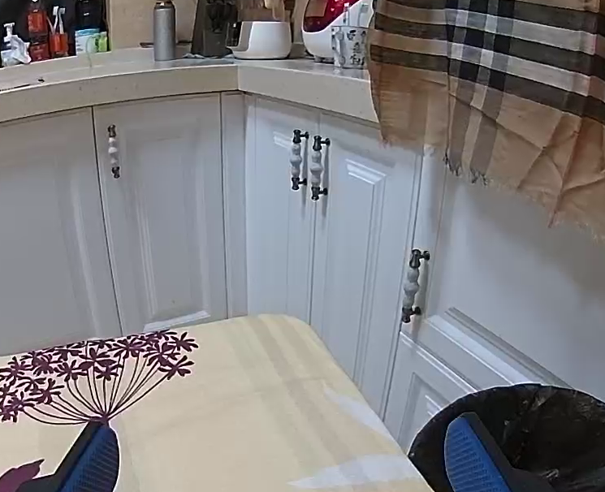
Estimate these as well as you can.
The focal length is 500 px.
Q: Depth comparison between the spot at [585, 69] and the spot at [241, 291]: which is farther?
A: The spot at [241, 291].
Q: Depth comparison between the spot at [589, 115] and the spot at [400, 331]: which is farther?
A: The spot at [400, 331].
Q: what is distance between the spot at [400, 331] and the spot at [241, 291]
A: 25.1 inches.
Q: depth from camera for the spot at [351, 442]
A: 11.5 inches.
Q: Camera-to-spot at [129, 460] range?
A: 10.7 inches.
